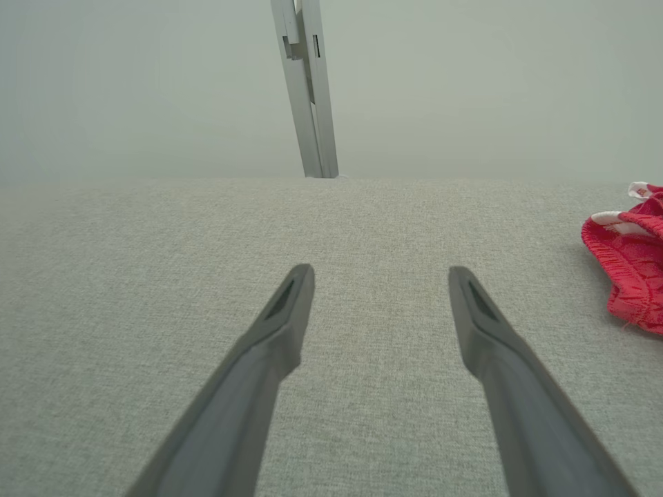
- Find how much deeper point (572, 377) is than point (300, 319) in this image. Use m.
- About 0.08 m.
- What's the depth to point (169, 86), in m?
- About 0.70 m.
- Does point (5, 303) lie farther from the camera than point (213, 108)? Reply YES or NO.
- NO.
